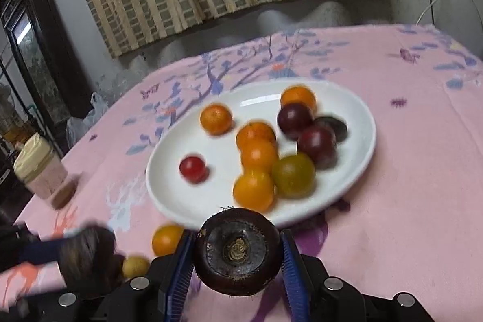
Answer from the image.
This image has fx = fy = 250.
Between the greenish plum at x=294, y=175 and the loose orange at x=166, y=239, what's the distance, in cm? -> 11.8 centimeters
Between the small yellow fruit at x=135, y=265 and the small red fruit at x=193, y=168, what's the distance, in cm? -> 11.6 centimeters
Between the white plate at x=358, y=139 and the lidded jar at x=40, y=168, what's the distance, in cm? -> 45.1 centimeters
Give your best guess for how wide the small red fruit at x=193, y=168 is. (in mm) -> 29 millimeters
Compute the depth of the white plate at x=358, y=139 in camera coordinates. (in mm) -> 233 millimeters
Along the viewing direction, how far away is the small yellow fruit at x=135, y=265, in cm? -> 20.0 centimeters
